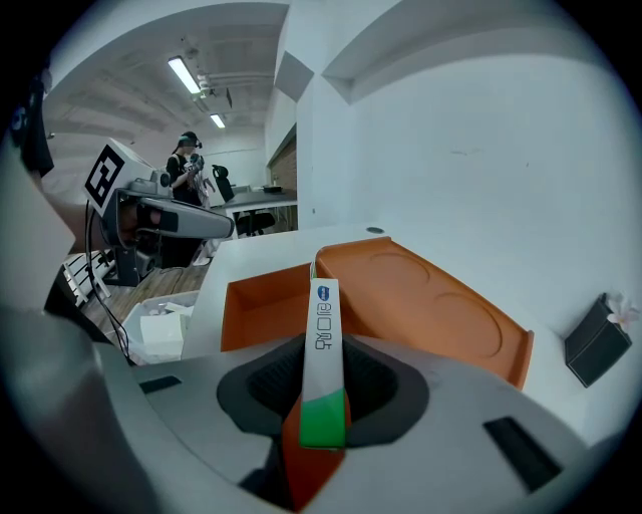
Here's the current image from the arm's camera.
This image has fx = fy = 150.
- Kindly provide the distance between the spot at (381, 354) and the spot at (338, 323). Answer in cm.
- ~3.6 cm.
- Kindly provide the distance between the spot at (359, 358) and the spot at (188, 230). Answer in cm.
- ~17.2 cm.
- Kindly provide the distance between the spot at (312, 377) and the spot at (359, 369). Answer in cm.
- ~2.8 cm.
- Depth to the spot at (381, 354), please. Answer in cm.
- ~6.9 cm.
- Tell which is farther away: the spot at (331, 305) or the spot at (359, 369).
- The spot at (331, 305).
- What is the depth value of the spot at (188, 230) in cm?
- ~11.2 cm.
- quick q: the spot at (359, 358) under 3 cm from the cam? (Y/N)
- N.
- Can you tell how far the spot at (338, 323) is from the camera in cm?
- ~9.8 cm.
